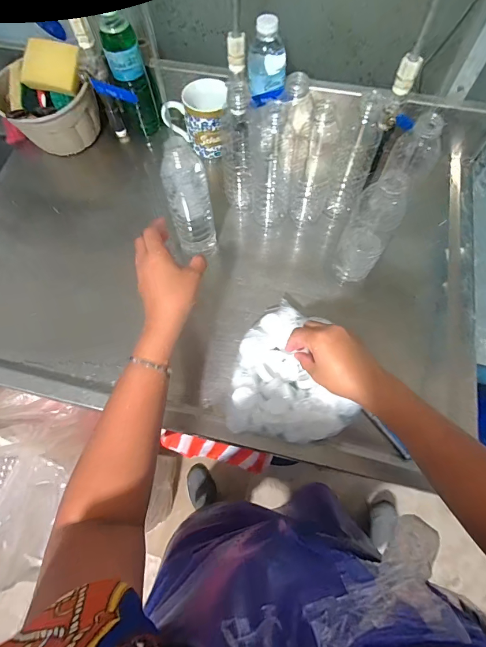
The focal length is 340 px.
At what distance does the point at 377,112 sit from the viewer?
21.30 inches

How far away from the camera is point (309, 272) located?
0.68 m

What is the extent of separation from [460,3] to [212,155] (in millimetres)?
445

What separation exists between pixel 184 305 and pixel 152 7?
541 mm

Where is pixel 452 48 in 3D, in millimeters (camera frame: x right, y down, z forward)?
(343, -452, 565)

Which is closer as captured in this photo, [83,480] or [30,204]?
[83,480]

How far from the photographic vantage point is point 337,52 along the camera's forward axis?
2.041ft

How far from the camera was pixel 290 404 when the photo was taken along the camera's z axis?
1.483 feet

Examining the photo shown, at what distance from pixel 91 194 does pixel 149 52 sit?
315mm

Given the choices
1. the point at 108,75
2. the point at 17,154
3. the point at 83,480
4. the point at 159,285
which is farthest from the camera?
the point at 17,154

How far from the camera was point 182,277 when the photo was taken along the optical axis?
0.39m

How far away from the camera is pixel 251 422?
0.46m

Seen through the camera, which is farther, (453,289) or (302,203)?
(302,203)

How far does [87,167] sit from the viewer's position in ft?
2.46

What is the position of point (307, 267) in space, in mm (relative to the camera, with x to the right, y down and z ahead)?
(128, -111, 678)

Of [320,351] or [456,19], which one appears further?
[456,19]

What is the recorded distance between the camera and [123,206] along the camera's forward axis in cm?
81.4

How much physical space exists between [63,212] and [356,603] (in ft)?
2.92

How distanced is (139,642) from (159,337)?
24.7cm

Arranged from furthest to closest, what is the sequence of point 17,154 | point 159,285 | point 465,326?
point 17,154 → point 465,326 → point 159,285

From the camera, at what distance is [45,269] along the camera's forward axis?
82.7 cm

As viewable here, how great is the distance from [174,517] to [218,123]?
1.24 metres

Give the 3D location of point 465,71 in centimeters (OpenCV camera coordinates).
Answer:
(36.8, -41.8, 57.0)
